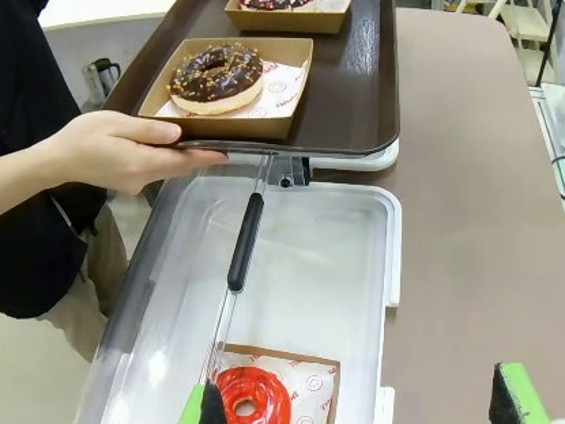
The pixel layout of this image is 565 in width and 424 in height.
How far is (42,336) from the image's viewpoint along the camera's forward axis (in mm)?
1567

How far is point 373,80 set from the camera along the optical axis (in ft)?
1.618

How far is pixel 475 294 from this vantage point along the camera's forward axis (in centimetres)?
56.3

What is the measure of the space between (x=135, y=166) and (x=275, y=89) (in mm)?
154

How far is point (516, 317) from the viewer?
537mm

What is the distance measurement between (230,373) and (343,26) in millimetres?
419

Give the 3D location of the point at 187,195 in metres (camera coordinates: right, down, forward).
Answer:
(-0.132, -0.024, 0.677)

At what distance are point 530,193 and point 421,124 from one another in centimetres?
21.0

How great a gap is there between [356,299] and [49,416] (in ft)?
4.219

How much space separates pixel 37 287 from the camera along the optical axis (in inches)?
26.92

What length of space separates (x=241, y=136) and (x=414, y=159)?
36.0 cm

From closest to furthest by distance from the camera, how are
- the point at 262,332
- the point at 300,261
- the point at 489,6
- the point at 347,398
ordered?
the point at 347,398, the point at 262,332, the point at 300,261, the point at 489,6

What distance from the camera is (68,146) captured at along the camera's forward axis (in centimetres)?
39.4

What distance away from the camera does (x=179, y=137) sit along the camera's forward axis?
16.65 inches

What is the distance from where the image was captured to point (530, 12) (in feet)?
6.395

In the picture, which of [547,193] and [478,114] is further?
[478,114]

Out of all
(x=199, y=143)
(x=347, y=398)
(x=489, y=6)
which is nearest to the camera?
(x=199, y=143)

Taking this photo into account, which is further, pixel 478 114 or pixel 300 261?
pixel 478 114

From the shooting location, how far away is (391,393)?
47.0 cm

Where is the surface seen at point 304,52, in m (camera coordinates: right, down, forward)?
(0.021, -0.167, 0.497)

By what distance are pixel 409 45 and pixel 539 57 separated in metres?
1.508

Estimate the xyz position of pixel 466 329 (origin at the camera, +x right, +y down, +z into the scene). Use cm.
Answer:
(21.3, 13.6, 53.4)
